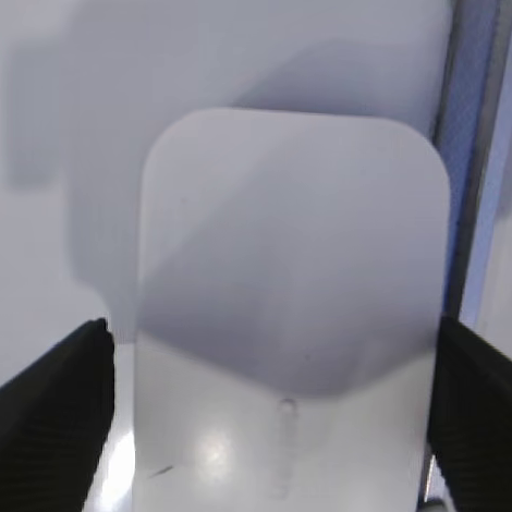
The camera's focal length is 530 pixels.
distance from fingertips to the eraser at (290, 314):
15 millimeters
